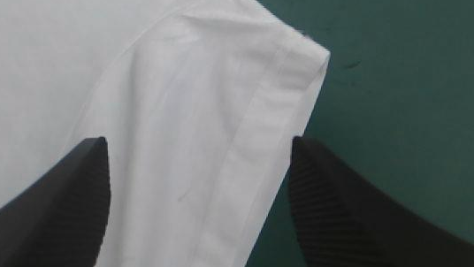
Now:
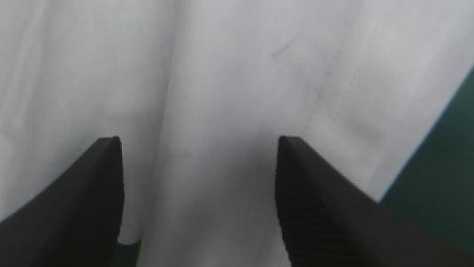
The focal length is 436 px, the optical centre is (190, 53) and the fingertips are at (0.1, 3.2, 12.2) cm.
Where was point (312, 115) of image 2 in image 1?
[201, 232]
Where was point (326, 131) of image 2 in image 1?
[209, 240]
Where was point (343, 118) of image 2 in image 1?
[216, 232]
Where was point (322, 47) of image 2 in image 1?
[202, 193]
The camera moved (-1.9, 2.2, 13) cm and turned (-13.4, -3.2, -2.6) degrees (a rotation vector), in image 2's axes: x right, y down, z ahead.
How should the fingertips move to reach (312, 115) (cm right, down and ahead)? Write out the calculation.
In image 1: (201, 232)
Lens distortion: small
Corrected for the turn = (201, 232) rotated by (13.4, 3.2, 2.6) degrees = (219, 123)
Disparity in x = 219 − 312 = -93 px
Pixels from centre = 219 − 190 = 29 px
Depth = (focal length × move right − pixels from centre × move ahead) / disparity = (436 × (-1.9) − 29 × 13) / (-93) = (-828.4 − 377) / (-93) = -1205.4 / (-93) = 13.0 cm
Right of the camera = (x − centre x) × depth / focal length = (312 − 190) × 13.0 / 436 = 3.6 cm
Down from the camera = (y − centre y) × depth / focal length = (115 − 53) × 13.0 / 436 = 1.8 cm
Offset = (right, down, depth) − fingertips = (3.6, 1.8, 13.0) − (0.1, 3.2, 12.2) = (3.5, -1.4, 0.8) cm
Between the fingers? maybe
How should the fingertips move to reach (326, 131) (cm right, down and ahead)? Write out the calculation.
In image 1: (209, 240)
Lens distortion: small
Corrected for the turn = (209, 240) rotated by (13.4, 3.2, 2.6) degrees = (226, 130)
Disparity in x = 226 − 326 = -100 px
Pixels from centre = 226 − 190 = 36 px
Depth = (focal length × move right − pixels from centre × move ahead) / disparity = (436 × (-1.9) − 36 × 13) / (-100) = (-828.4 − 468) / (-100) = -1296.4 / (-100) = 13.0 cm
Right of the camera = (x − centre x) × depth / focal length = (326 − 190) × 13.0 / 436 = 4.1 cm
Down from the camera = (y − centre y) × depth / focal length = (131 − 53) × 13.0 / 436 = 2.3 cm
Offset = (right, down, depth) − fingertips = (4.1, 2.3, 13.0) − (0.1, 3.2, 12.2) = (4.0, -0.9, 0.8) cm
Between the fingers? maybe
